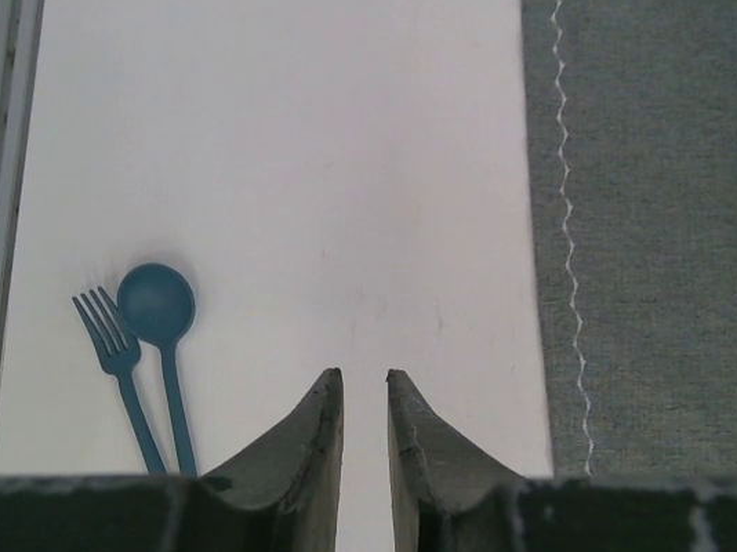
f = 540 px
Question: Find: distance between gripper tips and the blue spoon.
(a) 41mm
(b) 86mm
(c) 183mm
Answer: (c) 183mm

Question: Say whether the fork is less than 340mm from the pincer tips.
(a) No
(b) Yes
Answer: (b) Yes

